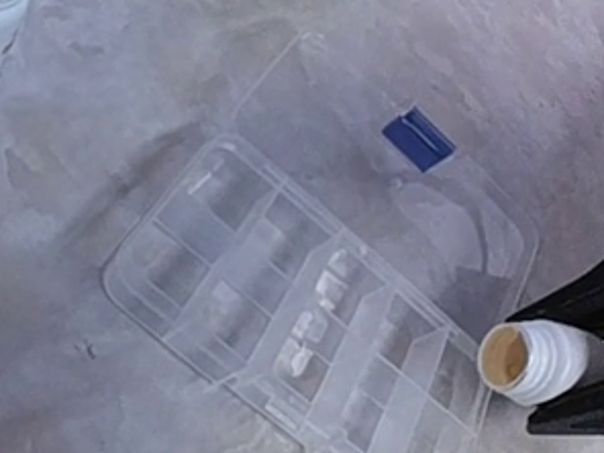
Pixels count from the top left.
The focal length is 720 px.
1. Find the distance between the surface at x=554, y=15 and the camera. Use cm. Digits only.
47.3
2. hey which is further back, the surface at x=574, y=52 or the surface at x=17, y=158
surface at x=574, y=52
3. Give the depth of the surface at x=515, y=33 relative to the camera. Use cm. Digits only.
42.0
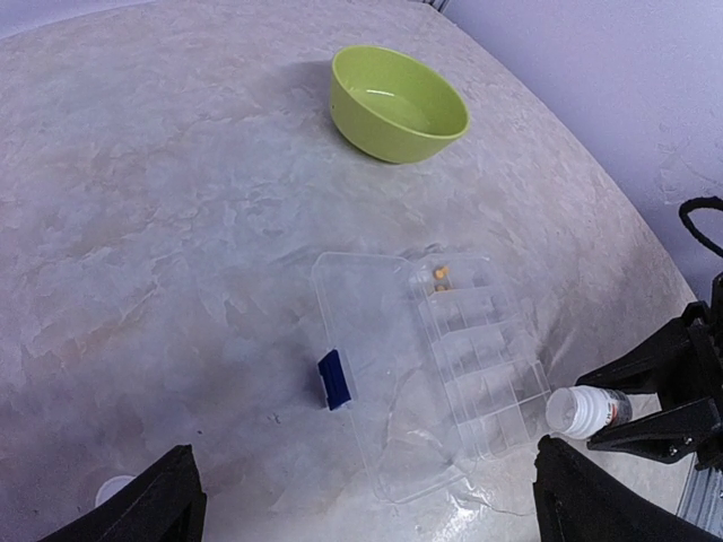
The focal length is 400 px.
4. Find the distance between the surface at x=48, y=347 and the camera. Use cm. Digits only.
14.7
5. hey which is further back, the surface at x=624, y=341 or the surface at x=477, y=514
surface at x=624, y=341
6. Give the depth of the surface at x=263, y=447 relative to the camera. Use cm. Digits only.
16.7
